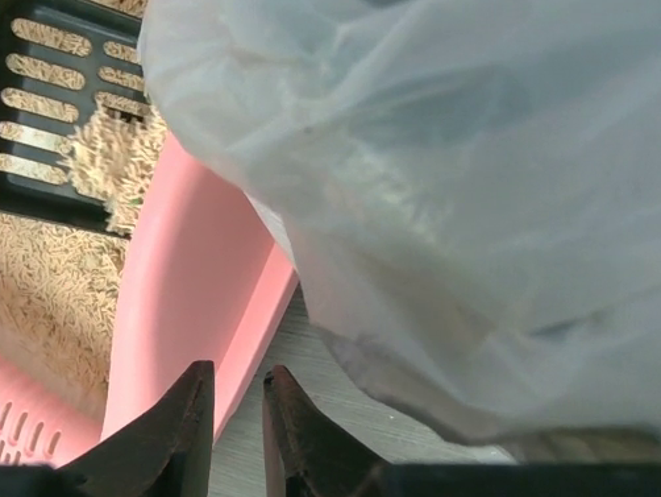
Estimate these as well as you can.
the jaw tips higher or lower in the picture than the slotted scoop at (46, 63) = lower
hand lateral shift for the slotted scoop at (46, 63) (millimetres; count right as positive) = -86
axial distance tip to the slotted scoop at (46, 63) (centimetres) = 16.4
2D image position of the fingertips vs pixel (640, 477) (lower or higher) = higher
